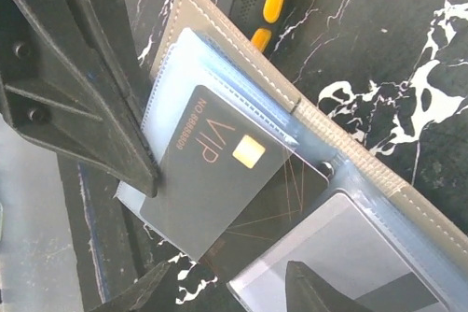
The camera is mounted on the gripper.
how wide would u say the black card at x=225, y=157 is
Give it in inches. 1.5in
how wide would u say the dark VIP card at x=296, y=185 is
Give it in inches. 0.7in
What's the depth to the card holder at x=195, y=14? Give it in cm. 13.7cm
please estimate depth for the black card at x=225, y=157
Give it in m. 0.144m
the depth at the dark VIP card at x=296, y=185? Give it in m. 0.135m
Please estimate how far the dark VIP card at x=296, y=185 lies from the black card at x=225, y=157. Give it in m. 0.028m
